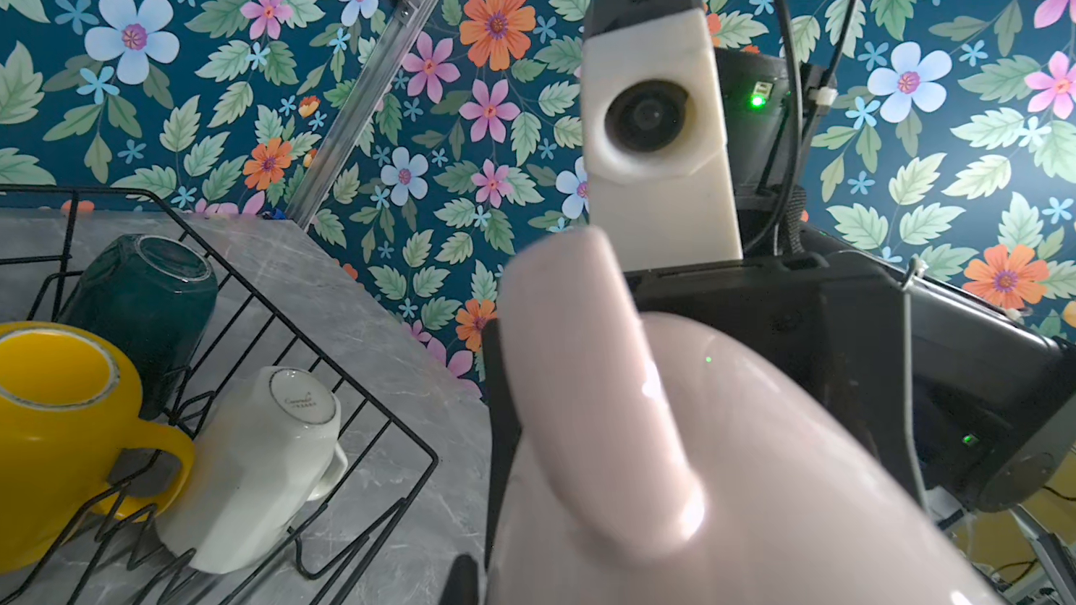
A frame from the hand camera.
- How wide should I open the fingers to get around the white mug at (268, 455)?
- about 7.6 cm
- what depth is the yellow mug at (22, 422) at
- about 21.5 cm
- How far does the dark green mug at (143, 298) lie from the point of view of this shot?
- about 30.6 cm
- What's the depth of the white mug at (268, 455) in this frame?
- about 28.5 cm
